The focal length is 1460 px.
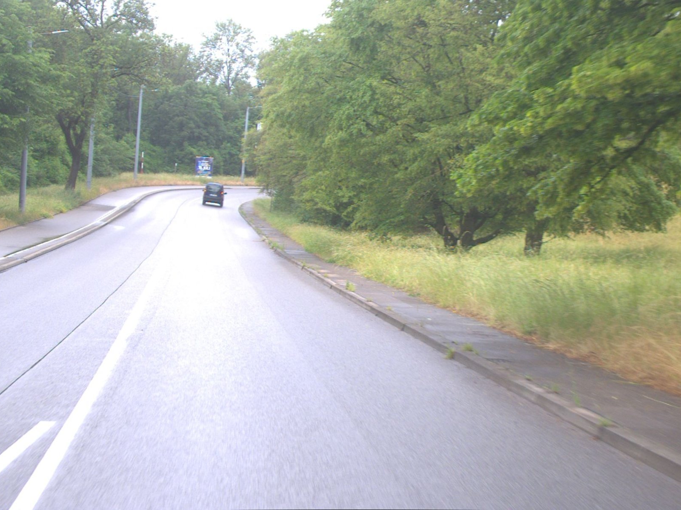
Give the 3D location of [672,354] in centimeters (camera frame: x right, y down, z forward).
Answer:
(310, 92, 1358)

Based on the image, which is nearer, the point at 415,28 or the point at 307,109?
the point at 415,28

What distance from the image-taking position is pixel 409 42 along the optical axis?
46099 mm

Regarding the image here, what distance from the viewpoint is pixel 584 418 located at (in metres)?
11.1

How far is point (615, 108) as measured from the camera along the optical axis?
52.4 feet

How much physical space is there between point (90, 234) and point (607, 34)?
42.9m

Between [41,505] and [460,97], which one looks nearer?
[41,505]

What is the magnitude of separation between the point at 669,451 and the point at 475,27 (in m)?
34.3

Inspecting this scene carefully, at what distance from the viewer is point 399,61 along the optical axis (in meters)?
46.8

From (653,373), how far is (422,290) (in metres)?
15.5

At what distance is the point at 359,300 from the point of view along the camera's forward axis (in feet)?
89.8

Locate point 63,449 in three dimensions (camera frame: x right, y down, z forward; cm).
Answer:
(-187, 131, 985)

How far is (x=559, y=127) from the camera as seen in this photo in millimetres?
14987

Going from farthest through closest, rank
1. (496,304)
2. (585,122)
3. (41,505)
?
1. (496,304)
2. (585,122)
3. (41,505)

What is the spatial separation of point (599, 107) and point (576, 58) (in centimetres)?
140

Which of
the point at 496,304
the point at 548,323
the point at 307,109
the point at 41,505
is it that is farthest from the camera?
the point at 307,109

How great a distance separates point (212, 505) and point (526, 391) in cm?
569

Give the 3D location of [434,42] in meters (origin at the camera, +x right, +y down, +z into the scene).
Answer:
(3.13, -7.05, 48.70)

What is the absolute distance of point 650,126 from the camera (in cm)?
1824

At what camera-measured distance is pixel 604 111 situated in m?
15.0

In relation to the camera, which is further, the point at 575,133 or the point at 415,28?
the point at 415,28

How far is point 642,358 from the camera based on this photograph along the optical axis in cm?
1417

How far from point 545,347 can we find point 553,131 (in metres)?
3.58
